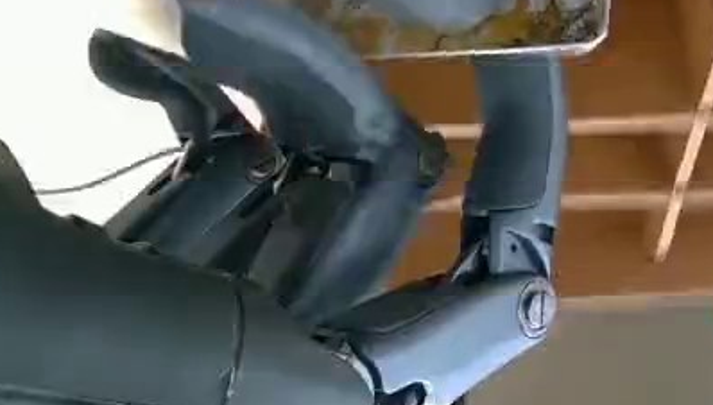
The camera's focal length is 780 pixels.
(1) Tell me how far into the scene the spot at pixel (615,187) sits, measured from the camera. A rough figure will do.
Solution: Approx. 0.21 meters
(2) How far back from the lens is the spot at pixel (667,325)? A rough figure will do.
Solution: Approx. 0.40 meters
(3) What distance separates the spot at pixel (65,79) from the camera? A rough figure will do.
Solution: Approx. 0.38 meters
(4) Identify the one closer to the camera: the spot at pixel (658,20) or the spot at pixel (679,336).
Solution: The spot at pixel (658,20)
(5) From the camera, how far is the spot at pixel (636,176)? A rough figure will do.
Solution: Approx. 0.21 meters
